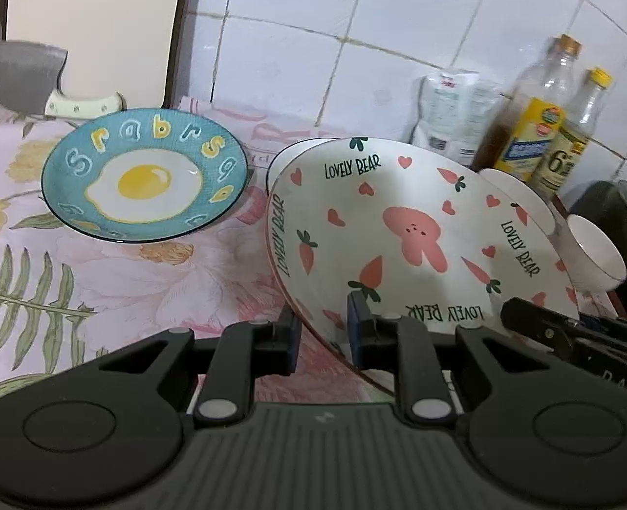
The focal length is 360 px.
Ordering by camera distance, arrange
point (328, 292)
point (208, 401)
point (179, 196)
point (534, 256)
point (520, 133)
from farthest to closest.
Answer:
1. point (520, 133)
2. point (179, 196)
3. point (534, 256)
4. point (328, 292)
5. point (208, 401)

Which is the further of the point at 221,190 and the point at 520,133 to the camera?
the point at 520,133

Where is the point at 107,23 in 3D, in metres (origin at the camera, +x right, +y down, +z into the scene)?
(-0.247, -0.263, 0.313)

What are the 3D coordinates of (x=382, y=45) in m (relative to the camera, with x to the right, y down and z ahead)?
(0.088, -0.263, 0.401)

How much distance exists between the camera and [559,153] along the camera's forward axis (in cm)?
45.5

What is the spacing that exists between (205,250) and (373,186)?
0.150 meters

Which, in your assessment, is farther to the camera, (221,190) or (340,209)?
(221,190)

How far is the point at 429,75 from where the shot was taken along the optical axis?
408mm

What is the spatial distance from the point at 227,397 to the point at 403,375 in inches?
1.45

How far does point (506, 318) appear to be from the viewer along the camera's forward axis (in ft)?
0.634

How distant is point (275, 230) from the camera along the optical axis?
17.5 cm

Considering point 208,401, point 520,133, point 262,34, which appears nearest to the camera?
point 208,401

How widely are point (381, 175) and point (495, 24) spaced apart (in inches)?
13.06

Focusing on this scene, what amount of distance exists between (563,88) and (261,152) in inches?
16.69

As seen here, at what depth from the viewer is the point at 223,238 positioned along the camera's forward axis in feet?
1.027

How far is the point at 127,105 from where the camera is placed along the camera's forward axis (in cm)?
38.3

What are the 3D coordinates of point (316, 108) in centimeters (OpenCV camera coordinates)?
(0.4, -19.9, 47.0)

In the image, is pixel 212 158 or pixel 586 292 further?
pixel 586 292

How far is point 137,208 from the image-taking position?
0.299m

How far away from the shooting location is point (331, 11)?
0.368 meters

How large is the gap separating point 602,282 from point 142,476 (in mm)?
485

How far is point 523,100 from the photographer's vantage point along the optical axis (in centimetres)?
41.6

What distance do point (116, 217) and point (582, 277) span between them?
51.7 cm
